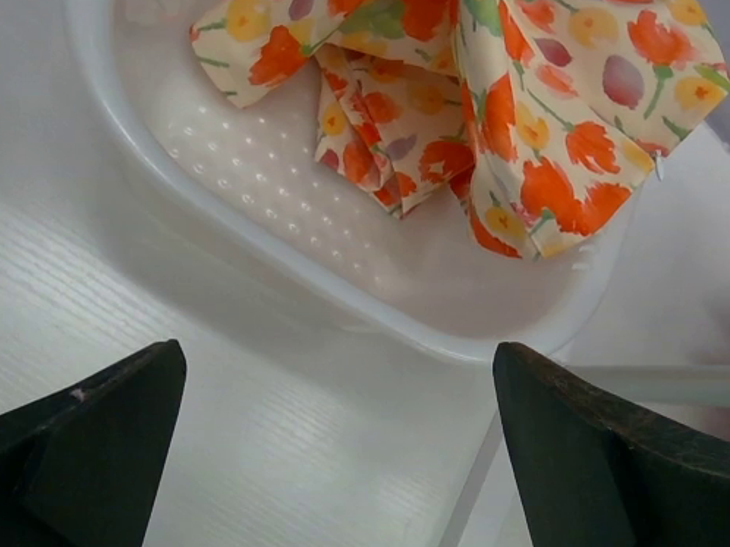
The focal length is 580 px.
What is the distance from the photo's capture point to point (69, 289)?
0.32 metres

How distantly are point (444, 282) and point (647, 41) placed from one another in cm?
19.4

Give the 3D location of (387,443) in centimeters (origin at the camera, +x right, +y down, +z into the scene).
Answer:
(1.6, 11.8, 39.4)

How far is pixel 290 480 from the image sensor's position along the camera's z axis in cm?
36.0

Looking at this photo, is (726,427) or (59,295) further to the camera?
(726,427)

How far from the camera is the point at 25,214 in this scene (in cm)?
31.8

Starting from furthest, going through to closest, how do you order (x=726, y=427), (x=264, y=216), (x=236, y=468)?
(x=726, y=427) > (x=264, y=216) > (x=236, y=468)

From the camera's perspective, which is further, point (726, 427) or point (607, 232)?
point (726, 427)

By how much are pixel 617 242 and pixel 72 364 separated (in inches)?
12.26

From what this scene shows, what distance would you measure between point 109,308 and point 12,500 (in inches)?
10.69

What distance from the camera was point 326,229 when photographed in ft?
1.31

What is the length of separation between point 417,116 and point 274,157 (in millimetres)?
104

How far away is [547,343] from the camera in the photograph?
0.28m

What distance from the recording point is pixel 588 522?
0.301 ft

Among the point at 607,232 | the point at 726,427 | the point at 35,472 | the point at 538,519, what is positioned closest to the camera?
the point at 35,472

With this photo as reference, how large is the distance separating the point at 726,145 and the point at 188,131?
577 millimetres

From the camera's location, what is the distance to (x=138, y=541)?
0.12 m

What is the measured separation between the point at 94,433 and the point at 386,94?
0.35 m

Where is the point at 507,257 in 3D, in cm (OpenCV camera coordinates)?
(8.9, -1.0, 35.8)

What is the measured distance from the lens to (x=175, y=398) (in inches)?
5.67

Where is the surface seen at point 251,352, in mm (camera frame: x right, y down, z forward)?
(-72, 50, 362)

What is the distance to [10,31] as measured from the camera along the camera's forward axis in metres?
0.33

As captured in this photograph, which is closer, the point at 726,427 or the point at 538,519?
the point at 538,519
